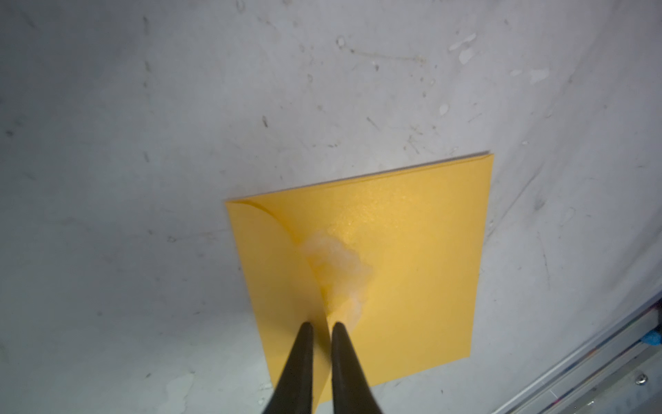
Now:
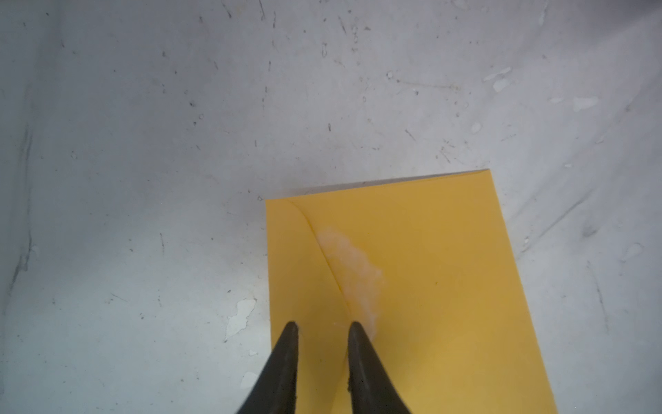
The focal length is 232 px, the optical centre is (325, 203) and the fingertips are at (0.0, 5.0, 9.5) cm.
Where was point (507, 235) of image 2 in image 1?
[484, 223]
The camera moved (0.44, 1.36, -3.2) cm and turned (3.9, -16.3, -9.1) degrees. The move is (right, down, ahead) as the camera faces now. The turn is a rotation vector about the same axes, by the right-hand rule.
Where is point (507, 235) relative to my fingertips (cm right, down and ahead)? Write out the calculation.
Match in image 1: (484, 223)
Lens distortion: small
Corrected for the turn = (484, 223) rotated by (-3.9, 16.3, 9.1) degrees = (603, 287)
Disparity in x = 603 - 507 = 96 px
Pixels from centre = 603 - 325 = 278 px
Depth = (focal length × move right - pixels from centre × move ahead) / disparity = (232 × 0.44 - 278 × (-3.2)) / 96 = (102.08 - (-889.6)) / 96 = 991.68 / 96 = 10.3 cm
Right of the camera = (x - centre x) × depth / focal length = (507 - 325) × 10.3 / 232 = 8.1 cm
Down from the camera = (y - centre y) × depth / focal length = (235 - 203) × 10.3 / 232 = 1.4 cm
From the fingertips = (right, down, depth) - fingertips = (8.1, 1.4, 10.3) - (0.0, 5.0, 9.5) = (8.1, -3.6, 0.8) cm
Between the fingers? no
